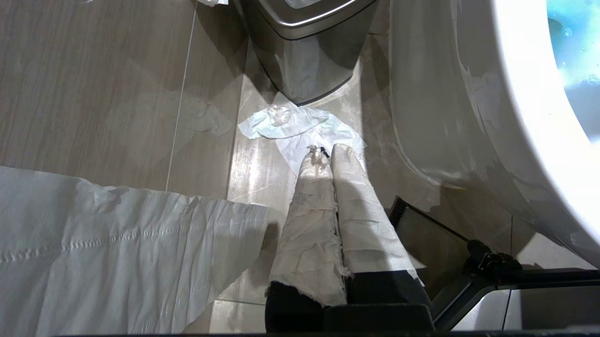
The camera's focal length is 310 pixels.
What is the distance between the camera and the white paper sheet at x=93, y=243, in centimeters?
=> 12.5 centimeters.
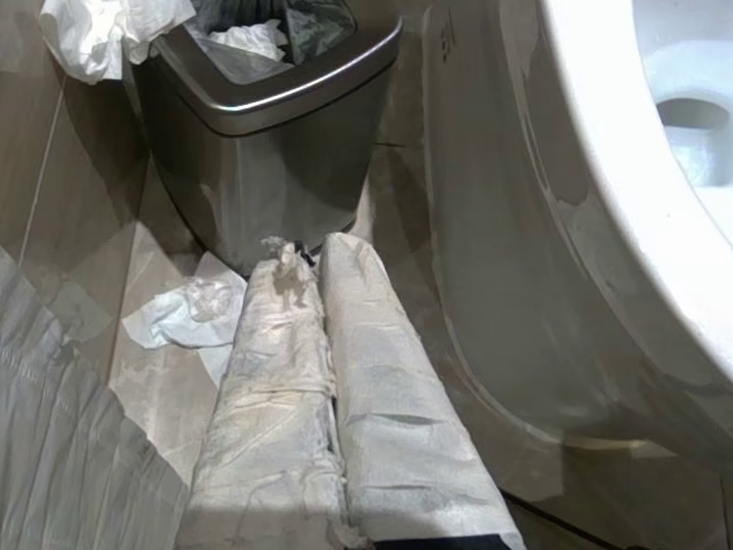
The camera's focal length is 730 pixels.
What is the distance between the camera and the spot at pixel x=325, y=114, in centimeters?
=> 57.3 centimeters.
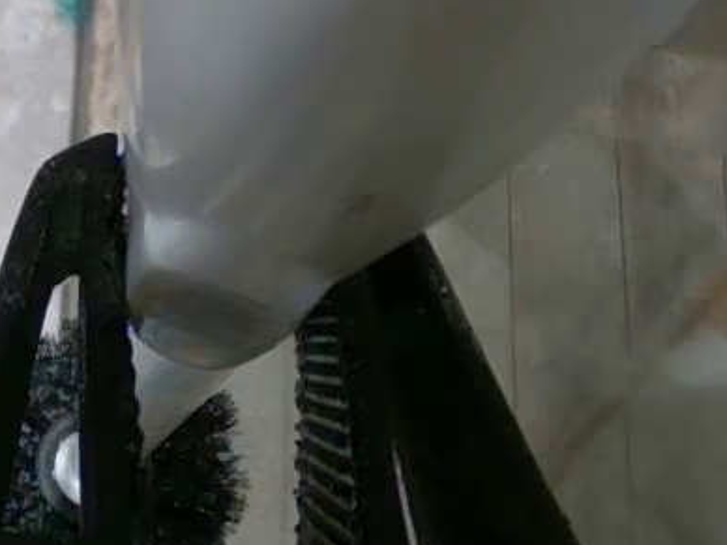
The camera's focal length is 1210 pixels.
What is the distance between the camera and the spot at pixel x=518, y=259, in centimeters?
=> 82.9 centimeters.
